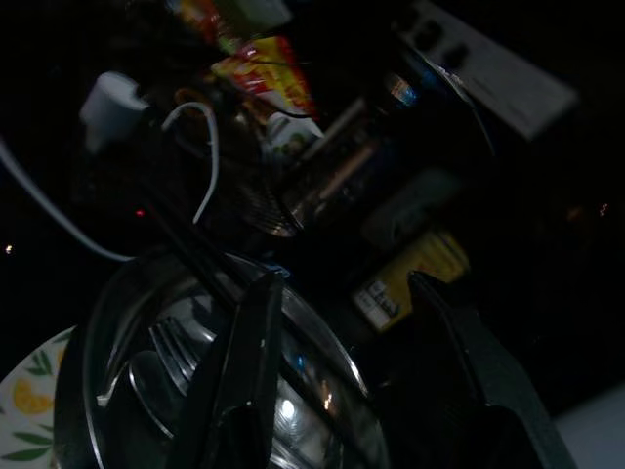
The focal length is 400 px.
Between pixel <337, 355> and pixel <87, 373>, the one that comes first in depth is pixel <87, 373>.
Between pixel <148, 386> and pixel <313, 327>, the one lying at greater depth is pixel <313, 327>.
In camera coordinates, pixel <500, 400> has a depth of 6.7cm.
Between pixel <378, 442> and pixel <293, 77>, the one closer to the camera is pixel <378, 442>.
